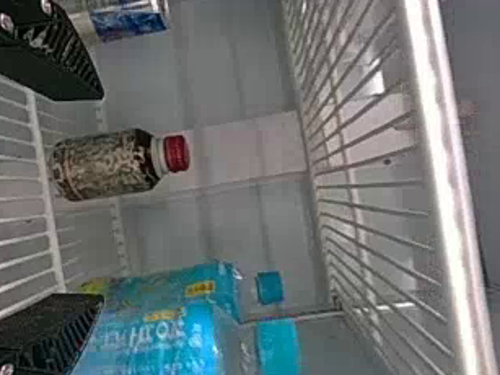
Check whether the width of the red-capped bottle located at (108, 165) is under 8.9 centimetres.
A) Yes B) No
A
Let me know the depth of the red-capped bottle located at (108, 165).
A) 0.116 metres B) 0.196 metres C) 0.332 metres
C
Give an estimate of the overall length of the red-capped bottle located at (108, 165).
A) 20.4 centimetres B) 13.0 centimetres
B
